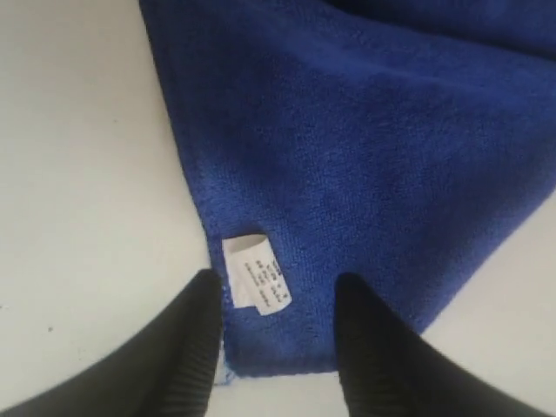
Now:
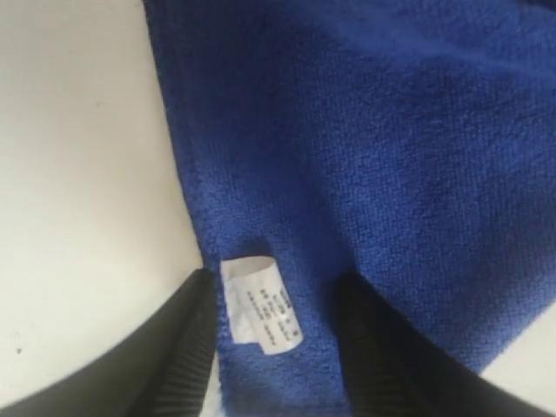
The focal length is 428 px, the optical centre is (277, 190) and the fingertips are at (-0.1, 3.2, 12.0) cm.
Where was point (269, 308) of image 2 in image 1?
[264, 276]
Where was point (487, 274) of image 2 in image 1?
[432, 242]
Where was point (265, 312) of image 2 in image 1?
[260, 279]
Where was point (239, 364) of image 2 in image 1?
[239, 325]
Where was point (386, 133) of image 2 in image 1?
[348, 134]
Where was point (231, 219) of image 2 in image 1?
[229, 207]
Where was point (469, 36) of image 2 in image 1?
[396, 61]
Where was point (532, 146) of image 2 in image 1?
[459, 139]
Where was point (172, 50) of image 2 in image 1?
[173, 72]
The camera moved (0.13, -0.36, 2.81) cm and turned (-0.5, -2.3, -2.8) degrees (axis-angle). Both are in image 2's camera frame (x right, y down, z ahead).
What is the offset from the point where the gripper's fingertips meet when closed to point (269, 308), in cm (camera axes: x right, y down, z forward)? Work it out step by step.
Match in image 1: (264, 276)
Lens distortion: small
Without the rotation = (264, 276) rotated by (0.5, 2.3, 2.8) degrees = (277, 272)
Disparity in y = 272 − 308 = -36 px
Pixels from centre = 272 − 190 = 82 px
Depth = (focal length × move down − pixels from centre × move ahead) ÷ disparity = (428 × (-0.36) − 82 × 2.81) ÷ (-36) = (-154.08 − 230.42) ÷ (-36) = -384.5 ÷ (-36) = 10.7 cm
Right of the camera = (x − centre x) × depth ÷ focal length = (269 − 277) × 10.7 ÷ 428 = -0.2 cm
Down from the camera = (y − centre y) × depth ÷ focal length = (308 − 190) × 10.7 ÷ 428 = 2.9 cm
Offset = (right, down, depth) − fingertips = (-0.2, 2.9, 10.7) − (-0.1, 3.2, 12.0) = (-0.1, -0.3, -1.3) cm
Would closing now pinch that exact spot? yes
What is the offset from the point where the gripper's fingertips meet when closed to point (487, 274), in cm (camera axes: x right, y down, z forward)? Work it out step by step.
Match in image 1: (432, 242)
Lens distortion: small
Without the rotation = (432, 242) rotated by (0.5, 2.3, 2.8) degrees = (449, 247)
Disparity in x = 449 − 487 = -38 px
Pixels from centre = 449 − 277 = 172 px
Depth = (focal length × move right − pixels from centre × move ahead) ÷ disparity = (428 × 0.13 − 172 × 2.81) ÷ (-38) = (55.64 − 483.32) ÷ (-38) = -427.68 ÷ (-38) = 11.3 cm
Right of the camera = (x − centre x) × depth ÷ focal length = (487 − 277) × 11.3 ÷ 428 = 5.5 cm
Down from the camera = (y − centre y) × depth ÷ focal length = (274 − 190) × 11.3 ÷ 428 = 2.2 cm
Offset = (right, down, depth) − fingertips = (5.5, 2.2, 11.3) − (-0.1, 3.2, 12.0) = (5.6, -1.0, -0.7) cm
Would closing now pinch that exact spot? no
